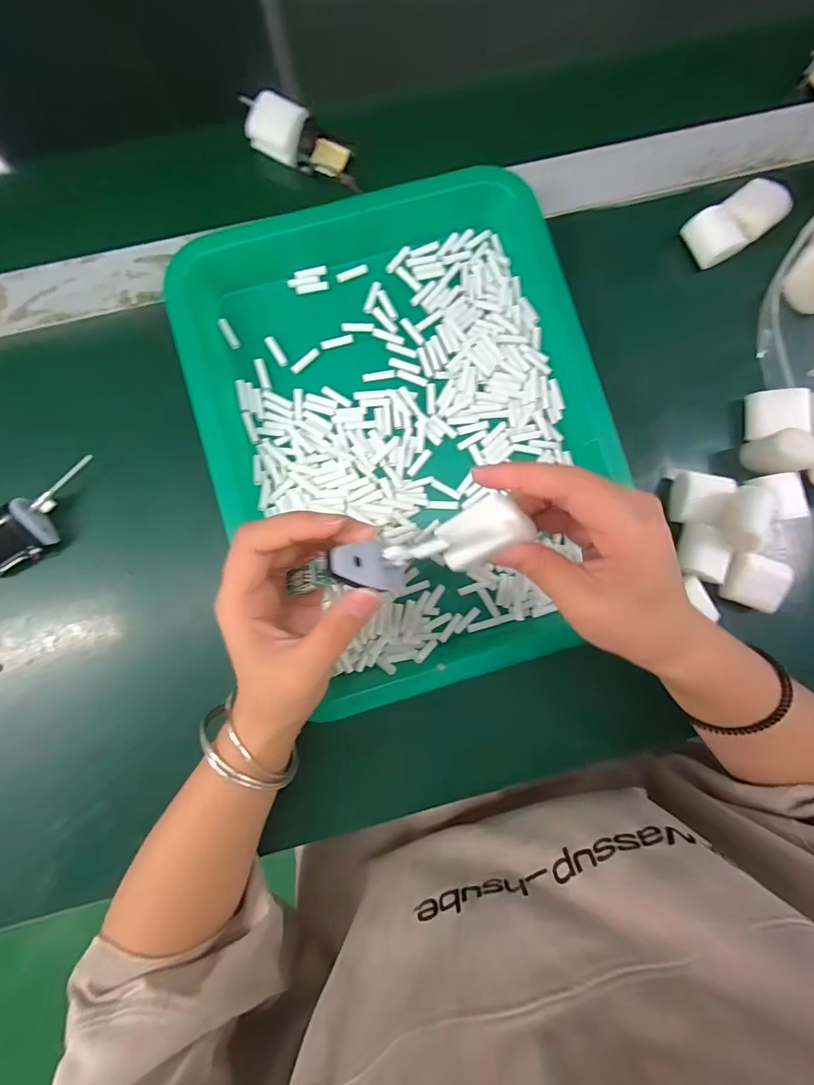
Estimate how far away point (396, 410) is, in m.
0.28
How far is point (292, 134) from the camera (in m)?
0.32
